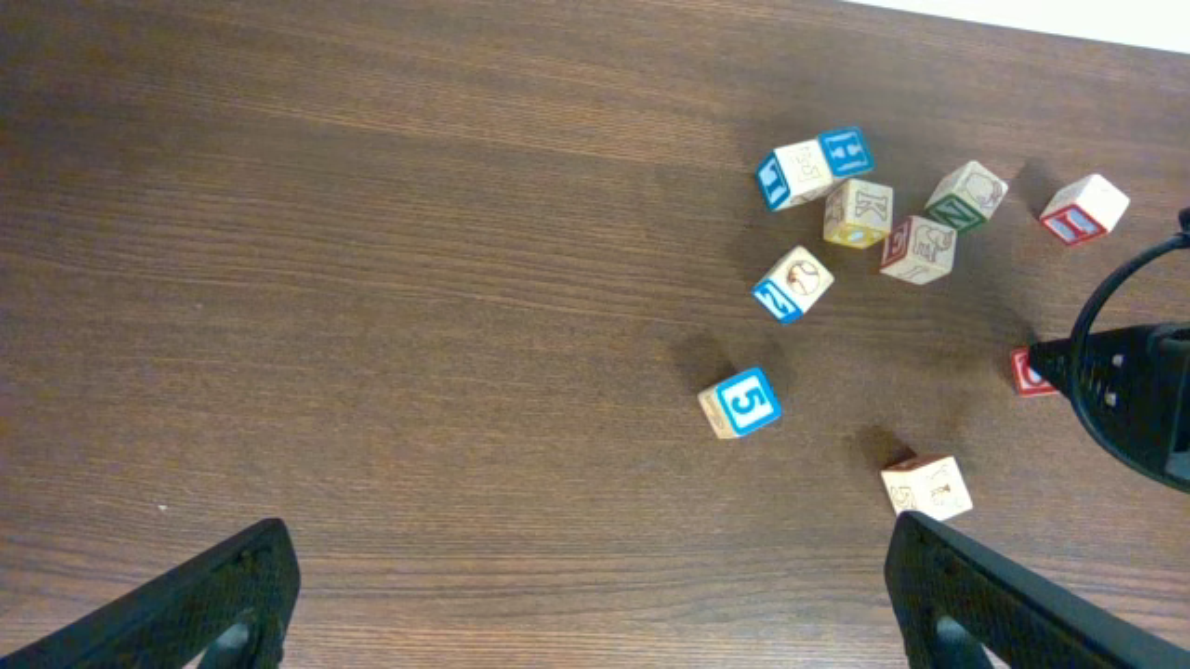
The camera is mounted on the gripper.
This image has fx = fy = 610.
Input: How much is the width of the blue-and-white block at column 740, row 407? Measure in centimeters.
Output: It's about 3.8 centimeters across.
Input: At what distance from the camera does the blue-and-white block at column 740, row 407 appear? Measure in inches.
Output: I'd say 13.0 inches.
